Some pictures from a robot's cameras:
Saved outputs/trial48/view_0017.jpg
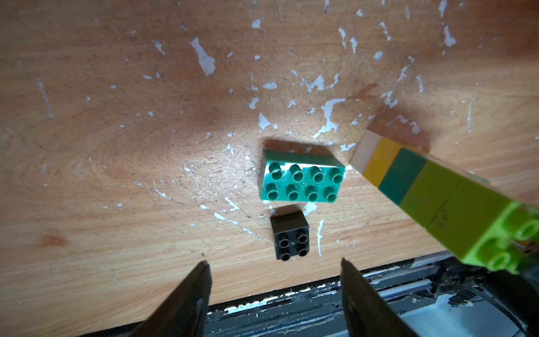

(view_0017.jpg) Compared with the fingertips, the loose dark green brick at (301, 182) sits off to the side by 2.2 centimeters to the right.
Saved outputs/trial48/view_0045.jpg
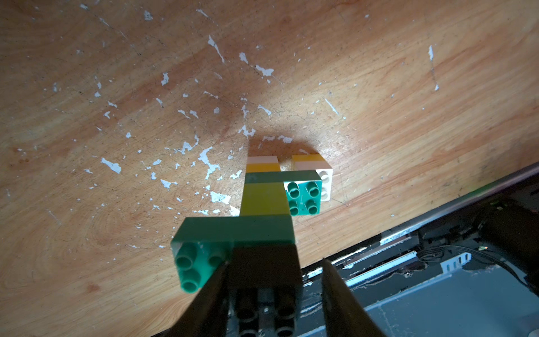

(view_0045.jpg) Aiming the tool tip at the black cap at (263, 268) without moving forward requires 0.4 centimeters to the left and 1.5 centimeters up.
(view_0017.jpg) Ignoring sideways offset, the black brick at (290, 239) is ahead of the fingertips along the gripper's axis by 6.0 centimeters.
